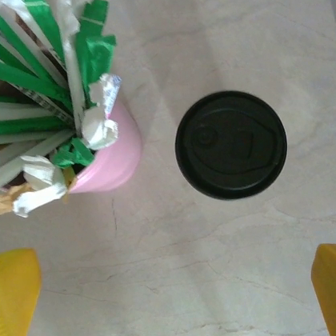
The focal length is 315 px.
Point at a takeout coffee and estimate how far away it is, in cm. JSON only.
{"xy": [231, 145], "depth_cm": 24.1}
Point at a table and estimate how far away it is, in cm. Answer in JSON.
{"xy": [254, 273], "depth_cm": 34.4}
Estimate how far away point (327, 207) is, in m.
0.35
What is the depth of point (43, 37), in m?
0.20
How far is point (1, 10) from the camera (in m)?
0.18
